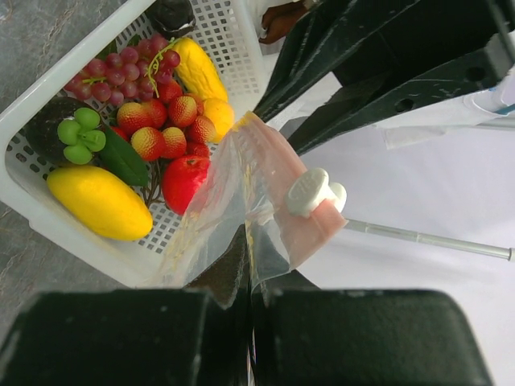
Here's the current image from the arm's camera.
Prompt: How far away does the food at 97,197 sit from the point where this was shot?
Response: 31.5 cm

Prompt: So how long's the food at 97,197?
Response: 11.2 cm

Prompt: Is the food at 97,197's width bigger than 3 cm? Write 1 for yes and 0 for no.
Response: 1

